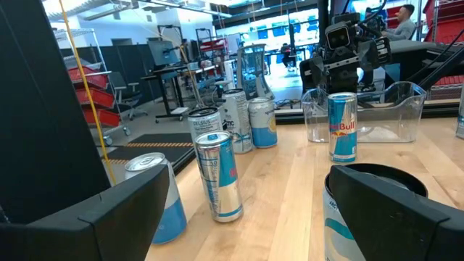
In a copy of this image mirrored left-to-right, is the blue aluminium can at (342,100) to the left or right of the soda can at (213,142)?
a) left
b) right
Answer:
a
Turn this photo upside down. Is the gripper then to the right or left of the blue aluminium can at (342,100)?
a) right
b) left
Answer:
a
